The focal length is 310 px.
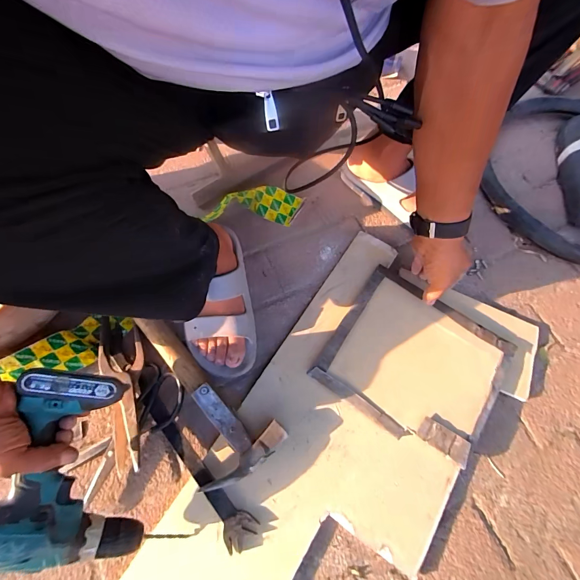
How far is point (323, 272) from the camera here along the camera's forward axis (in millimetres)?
586

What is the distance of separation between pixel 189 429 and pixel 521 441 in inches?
20.54

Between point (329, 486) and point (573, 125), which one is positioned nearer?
point (329, 486)

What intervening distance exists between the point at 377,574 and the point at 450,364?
308 mm

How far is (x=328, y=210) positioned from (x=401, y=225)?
15.0 cm

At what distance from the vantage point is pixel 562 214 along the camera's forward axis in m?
0.657

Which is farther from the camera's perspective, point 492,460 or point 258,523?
point 492,460

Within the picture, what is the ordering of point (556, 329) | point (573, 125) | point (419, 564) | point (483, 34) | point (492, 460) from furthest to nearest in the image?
point (573, 125)
point (556, 329)
point (492, 460)
point (419, 564)
point (483, 34)

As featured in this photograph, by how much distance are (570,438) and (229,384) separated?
0.550 m

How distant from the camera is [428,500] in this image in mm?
444

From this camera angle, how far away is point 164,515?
1.431 ft

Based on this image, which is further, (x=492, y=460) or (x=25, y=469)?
(x=492, y=460)

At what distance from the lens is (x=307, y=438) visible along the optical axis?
473mm

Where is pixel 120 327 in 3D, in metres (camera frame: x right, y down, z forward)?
(-0.287, 0.064, 0.532)

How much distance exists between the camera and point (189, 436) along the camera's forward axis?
1.575ft

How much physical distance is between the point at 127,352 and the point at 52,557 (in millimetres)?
258

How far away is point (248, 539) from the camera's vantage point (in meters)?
0.421

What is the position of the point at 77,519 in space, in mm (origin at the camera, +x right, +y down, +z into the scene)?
(-246, 265, 362)

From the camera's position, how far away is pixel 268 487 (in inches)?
17.69

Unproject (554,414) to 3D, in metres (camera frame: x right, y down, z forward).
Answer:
(0.428, 0.202, 0.508)

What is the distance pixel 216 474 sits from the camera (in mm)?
449

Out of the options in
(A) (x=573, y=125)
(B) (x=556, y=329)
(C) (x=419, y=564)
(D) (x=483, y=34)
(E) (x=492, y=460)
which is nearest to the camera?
(D) (x=483, y=34)

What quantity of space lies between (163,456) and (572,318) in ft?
2.428
